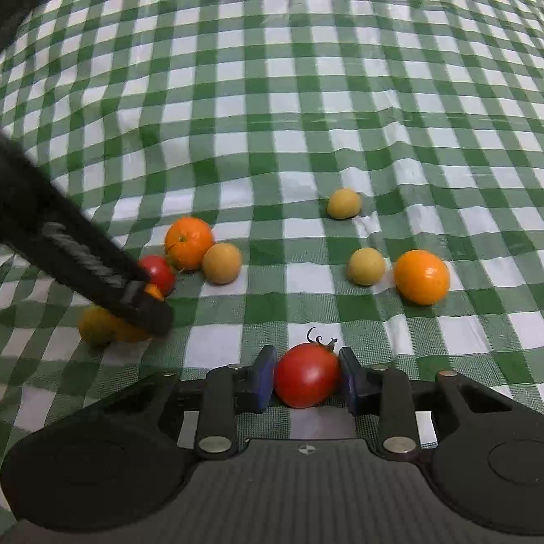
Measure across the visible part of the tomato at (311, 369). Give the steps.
True size ≈ 3.3 cm
Edges: (281, 400), (333, 349)
Size in pixels = sqrt((333 - 281)^2 + (400 - 349)^2) = 73 px
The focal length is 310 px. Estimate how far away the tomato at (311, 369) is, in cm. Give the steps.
Depth = focal length * true size / size in pixels = 310 * 3.3 / 73 = 14.0 cm
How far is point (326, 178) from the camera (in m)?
0.291
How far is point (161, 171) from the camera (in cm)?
29.5
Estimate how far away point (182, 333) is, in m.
0.179
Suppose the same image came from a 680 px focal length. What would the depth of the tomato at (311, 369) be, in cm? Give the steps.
Depth = focal length * true size / size in pixels = 680 * 3.3 / 73 = 30.7 cm
